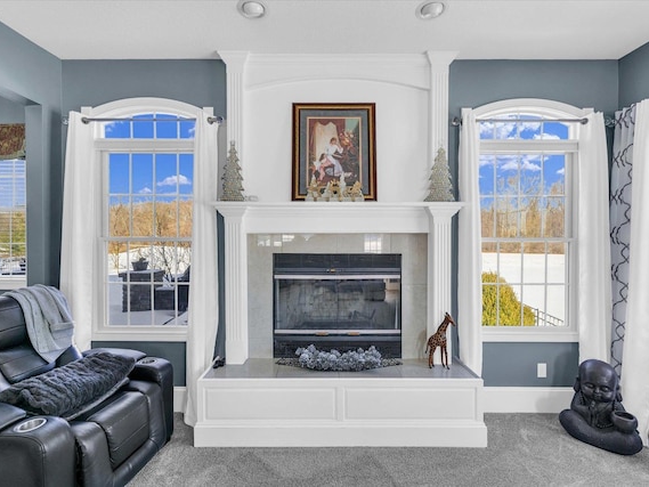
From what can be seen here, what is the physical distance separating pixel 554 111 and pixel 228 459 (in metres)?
3.57

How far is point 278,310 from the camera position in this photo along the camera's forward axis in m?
3.52

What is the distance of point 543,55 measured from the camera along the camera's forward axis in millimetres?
3373

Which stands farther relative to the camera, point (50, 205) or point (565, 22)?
point (50, 205)

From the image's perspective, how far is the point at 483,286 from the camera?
3643 mm

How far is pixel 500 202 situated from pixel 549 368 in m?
1.41

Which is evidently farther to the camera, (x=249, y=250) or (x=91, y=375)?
(x=249, y=250)

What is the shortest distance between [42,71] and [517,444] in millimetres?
4402

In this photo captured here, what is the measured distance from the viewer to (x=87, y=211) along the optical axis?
3.34 m

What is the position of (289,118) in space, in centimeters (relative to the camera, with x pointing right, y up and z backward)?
(-29, 101, -344)

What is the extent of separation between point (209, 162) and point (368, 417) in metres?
2.21

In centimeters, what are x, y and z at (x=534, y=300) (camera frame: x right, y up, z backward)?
(176, -48, -359)

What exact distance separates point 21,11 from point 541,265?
13.7 ft

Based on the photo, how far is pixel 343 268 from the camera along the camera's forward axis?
3.50m

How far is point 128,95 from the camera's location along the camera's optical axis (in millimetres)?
3462

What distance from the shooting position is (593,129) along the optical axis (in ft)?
10.8

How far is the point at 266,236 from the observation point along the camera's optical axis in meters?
3.49

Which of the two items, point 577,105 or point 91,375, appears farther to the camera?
point 577,105

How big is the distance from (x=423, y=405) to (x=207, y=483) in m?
1.46

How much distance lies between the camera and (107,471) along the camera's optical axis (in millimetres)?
2206

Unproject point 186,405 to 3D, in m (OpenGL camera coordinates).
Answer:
(-1.08, -1.27, -3.34)
